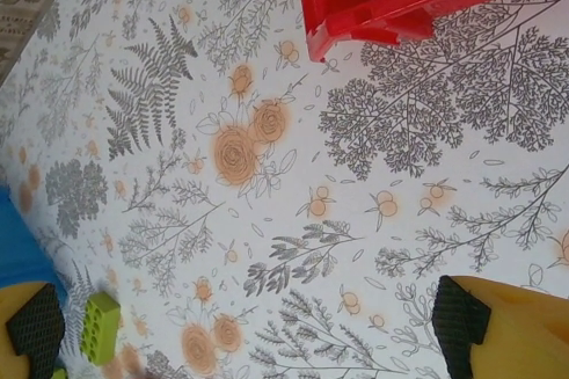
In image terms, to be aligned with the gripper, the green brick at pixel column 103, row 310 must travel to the right.
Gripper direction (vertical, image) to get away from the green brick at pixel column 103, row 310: up.
